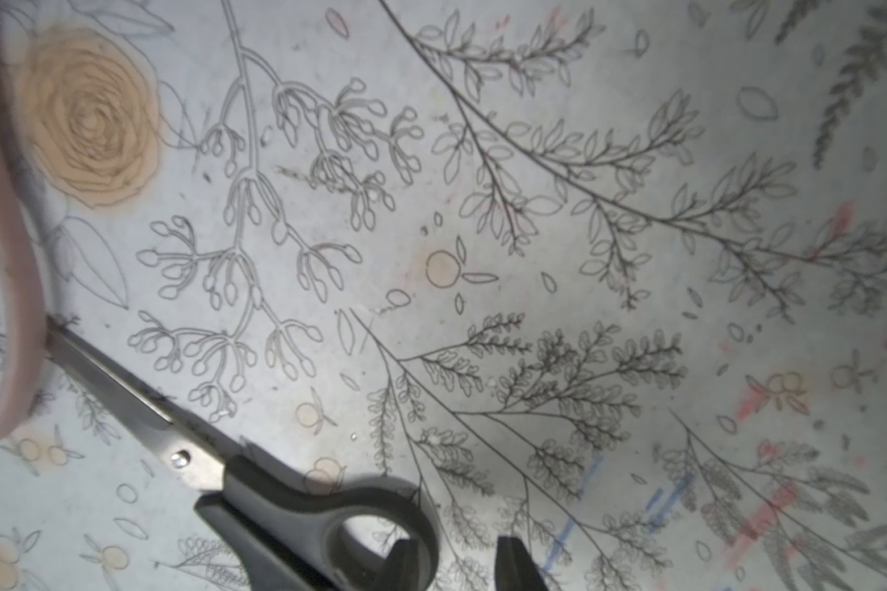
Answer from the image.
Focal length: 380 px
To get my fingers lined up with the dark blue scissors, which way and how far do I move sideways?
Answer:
left 51 mm
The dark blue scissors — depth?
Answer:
~110 mm
